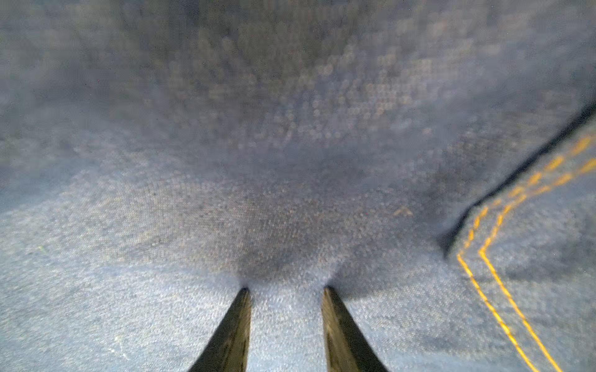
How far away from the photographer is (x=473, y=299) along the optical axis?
3.18 inches

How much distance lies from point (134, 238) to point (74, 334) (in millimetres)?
93

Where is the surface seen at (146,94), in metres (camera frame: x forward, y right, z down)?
(0.062, -0.042, -0.024)

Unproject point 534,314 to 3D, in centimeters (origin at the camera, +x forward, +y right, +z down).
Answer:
(7.5, 8.9, 4.5)

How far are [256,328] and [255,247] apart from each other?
0.050m

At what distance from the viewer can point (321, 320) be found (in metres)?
0.097

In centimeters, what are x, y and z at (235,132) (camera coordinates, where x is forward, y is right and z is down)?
(6.5, -1.6, -1.4)

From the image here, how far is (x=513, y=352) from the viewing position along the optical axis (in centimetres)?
8.5

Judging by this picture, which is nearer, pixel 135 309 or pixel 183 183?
pixel 183 183

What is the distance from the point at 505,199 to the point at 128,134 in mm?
119

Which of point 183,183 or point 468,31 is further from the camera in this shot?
point 183,183

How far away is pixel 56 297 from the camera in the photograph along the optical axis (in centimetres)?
10.5

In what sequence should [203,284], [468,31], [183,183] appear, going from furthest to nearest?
[203,284]
[183,183]
[468,31]

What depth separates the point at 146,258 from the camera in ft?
0.291

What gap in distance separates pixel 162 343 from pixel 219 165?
0.112 meters

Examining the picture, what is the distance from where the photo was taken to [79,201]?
3.09 inches

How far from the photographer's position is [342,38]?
0.174ft

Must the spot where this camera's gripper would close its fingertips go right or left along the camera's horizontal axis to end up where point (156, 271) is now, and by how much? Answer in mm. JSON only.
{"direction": "left", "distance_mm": 57}

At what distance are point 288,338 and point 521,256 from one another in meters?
0.100

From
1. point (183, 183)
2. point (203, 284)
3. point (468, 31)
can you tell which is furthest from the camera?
point (203, 284)

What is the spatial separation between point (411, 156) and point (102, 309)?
15.5 cm

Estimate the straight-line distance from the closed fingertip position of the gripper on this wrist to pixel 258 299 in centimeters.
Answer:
1.2

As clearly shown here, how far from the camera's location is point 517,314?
3.05 inches

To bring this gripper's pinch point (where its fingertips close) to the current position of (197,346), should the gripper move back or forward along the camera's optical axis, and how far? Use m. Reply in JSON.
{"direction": "forward", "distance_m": 0.021}

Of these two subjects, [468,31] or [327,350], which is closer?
[468,31]

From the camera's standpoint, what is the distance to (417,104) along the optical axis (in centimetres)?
5.8

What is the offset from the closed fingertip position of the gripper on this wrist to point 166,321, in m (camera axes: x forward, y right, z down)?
(0.013, -0.061, 0.016)
